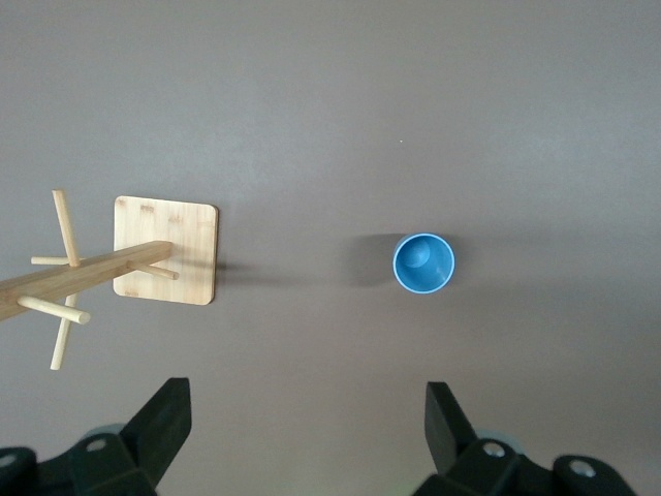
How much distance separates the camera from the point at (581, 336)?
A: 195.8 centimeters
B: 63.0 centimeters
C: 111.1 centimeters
B: 63.0 centimeters
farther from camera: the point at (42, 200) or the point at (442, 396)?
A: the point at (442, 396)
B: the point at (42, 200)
B: the point at (42, 200)
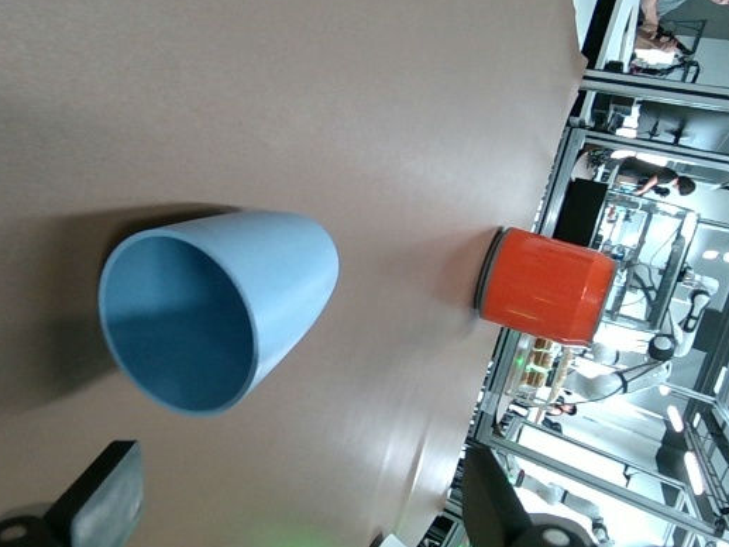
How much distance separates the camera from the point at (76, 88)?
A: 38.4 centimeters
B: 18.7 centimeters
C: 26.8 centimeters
B: 18.7 centimeters
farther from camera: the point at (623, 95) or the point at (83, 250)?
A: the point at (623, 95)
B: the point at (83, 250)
A: the point at (623, 95)
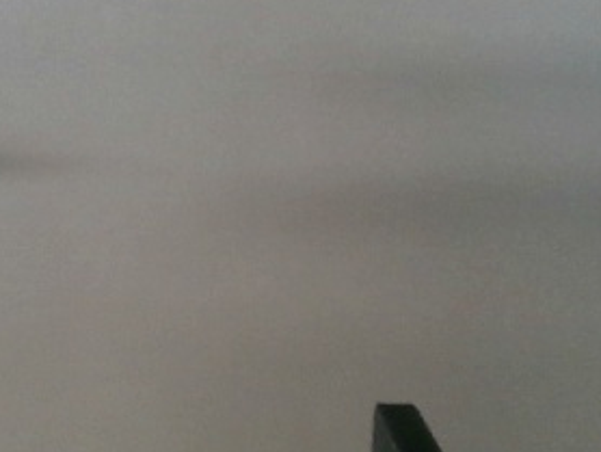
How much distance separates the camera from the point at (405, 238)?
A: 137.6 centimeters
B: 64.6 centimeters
B: 64.6 centimeters
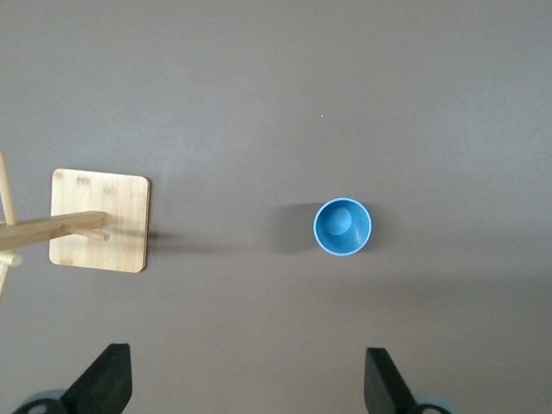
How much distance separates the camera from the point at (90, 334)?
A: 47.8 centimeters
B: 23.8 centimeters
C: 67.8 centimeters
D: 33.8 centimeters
C: 67.8 centimeters
